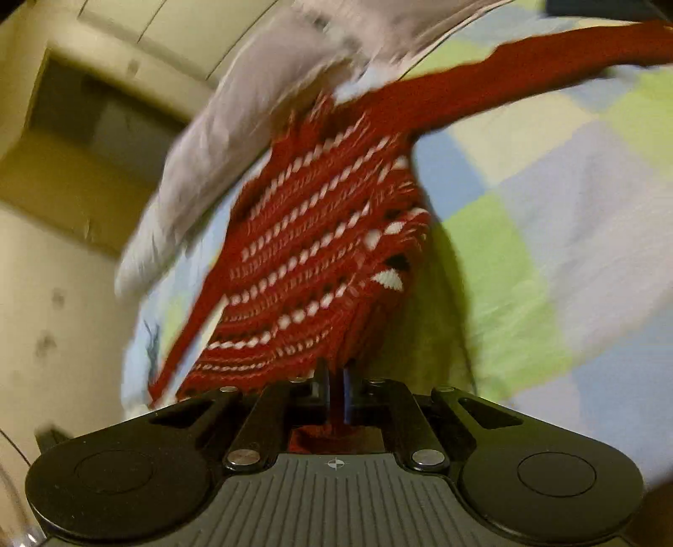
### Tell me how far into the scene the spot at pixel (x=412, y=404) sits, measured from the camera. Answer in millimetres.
Measured from the camera, the spot at pixel (x=412, y=404) is 81 mm away.

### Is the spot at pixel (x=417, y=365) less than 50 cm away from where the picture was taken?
Yep.

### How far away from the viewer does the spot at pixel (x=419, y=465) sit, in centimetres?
The spot at pixel (x=419, y=465) appears at a camera distance of 5.4 cm.

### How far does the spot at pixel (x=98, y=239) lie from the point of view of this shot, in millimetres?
The spot at pixel (x=98, y=239) lies at roughly 1770 mm from the camera.

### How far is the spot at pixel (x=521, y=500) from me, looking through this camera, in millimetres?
Measured from the camera, the spot at pixel (x=521, y=500) is 39 mm away.

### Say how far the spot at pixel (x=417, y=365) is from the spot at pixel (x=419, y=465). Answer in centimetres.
The real-world distance between the spot at pixel (x=417, y=365) and the spot at pixel (x=419, y=465) is approximately 17.2 cm.

